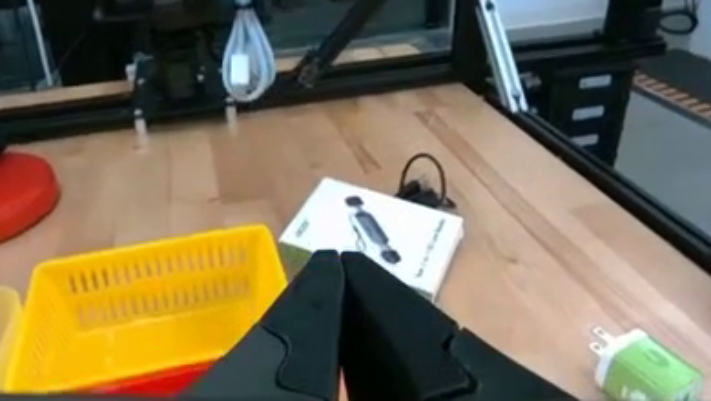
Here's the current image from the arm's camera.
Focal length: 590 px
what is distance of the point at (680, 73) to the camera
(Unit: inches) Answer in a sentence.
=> The point at (680, 73) lies at roughly 119.6 in from the camera.
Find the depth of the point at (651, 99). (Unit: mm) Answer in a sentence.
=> The camera is separated from the point at (651, 99) by 2789 mm.
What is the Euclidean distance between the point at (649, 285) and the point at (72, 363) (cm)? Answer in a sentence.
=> The segment joining the point at (649, 285) and the point at (72, 363) has a length of 39.1 cm.
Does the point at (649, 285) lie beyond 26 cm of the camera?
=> yes
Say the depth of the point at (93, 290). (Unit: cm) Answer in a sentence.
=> The depth of the point at (93, 290) is 37.6 cm.
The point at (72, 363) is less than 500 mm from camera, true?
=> yes
